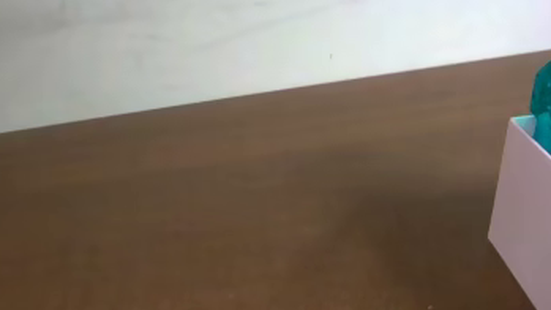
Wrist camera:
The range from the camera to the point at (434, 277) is 34.3 centimeters.
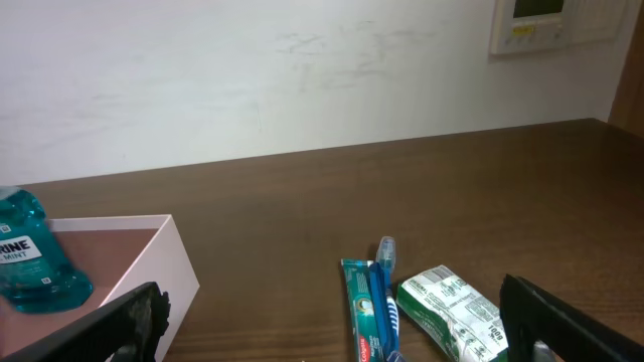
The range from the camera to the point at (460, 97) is 59.6 centimeters.
